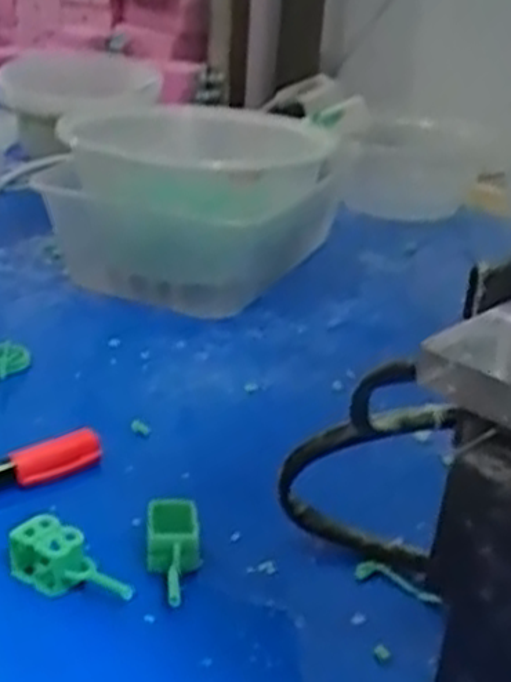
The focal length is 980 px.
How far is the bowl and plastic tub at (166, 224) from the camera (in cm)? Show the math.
Edge pixels: (29, 181), (341, 179)
Actual size ≈ 19.3 cm
Size in pixels = √((341 - 29)² + (181 - 179)²) = 312 px
Depth = focal length · actual size / size in pixels = 980 · 19.3 / 312 = 60.6 cm
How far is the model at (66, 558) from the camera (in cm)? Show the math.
Edge pixels: (10, 532), (129, 600)
Actual size ≈ 4.7 cm
Size in pixels = √((129 - 10)² + (600 - 532)²) = 137 px
Depth = focal length · actual size / size in pixels = 980 · 4.7 / 137 = 33.6 cm
